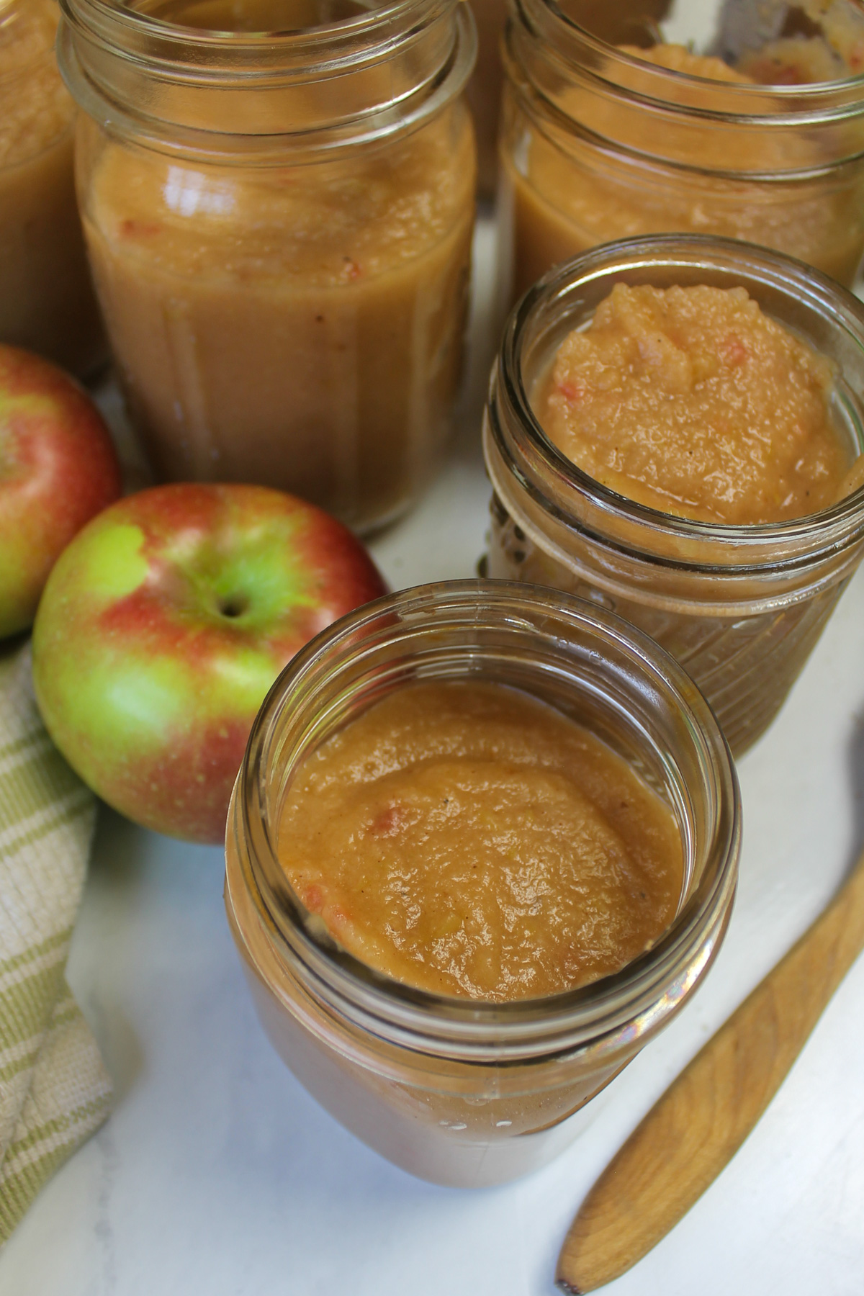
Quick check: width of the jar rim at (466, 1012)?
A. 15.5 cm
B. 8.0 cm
B. 8.0 cm
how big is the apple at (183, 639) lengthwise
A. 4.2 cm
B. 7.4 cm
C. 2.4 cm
B. 7.4 cm
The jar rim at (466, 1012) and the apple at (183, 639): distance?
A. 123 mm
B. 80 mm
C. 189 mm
A. 123 mm
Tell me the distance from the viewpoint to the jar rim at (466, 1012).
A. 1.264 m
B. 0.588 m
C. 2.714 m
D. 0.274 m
D. 0.274 m
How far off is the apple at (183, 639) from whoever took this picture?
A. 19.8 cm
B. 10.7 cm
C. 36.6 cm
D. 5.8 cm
C. 36.6 cm
